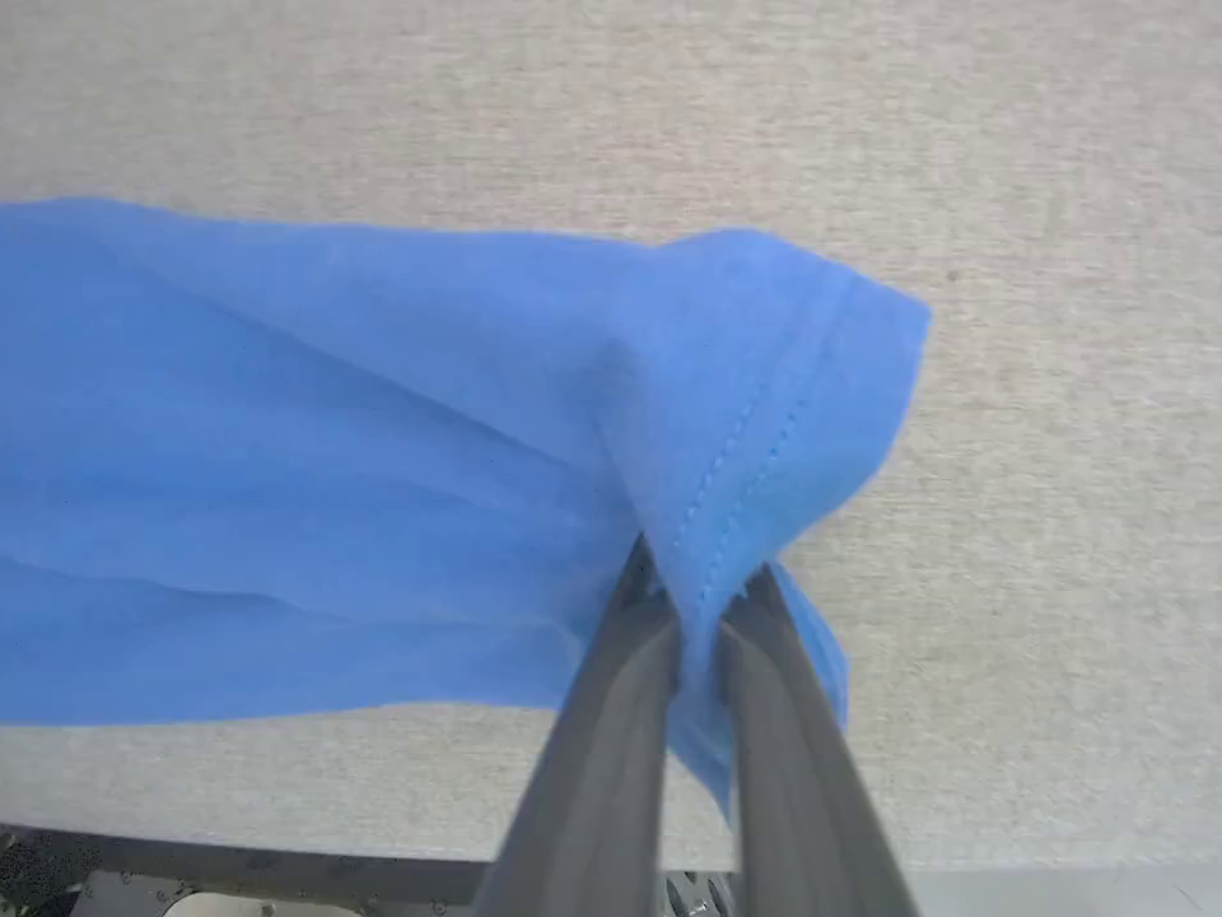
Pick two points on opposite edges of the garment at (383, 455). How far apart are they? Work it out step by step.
Physical size ≈ 12.2 cm
Endpoints: (372, 703), (394, 229)
Size in the image = √((394 − 372)² + (703 − 229)²) = 475 px
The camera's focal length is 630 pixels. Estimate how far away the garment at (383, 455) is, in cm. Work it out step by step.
Distance = focal length × physical size / size in the image = 630 × 12.2 / 475 = 16.2 cm
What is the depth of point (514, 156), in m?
0.155
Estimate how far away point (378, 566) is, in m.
0.153
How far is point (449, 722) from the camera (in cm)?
16.9
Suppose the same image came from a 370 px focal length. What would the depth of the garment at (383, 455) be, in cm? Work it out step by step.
Distance = focal length × physical size / size in the image = 370 × 12.2 / 475 = 9.5 cm
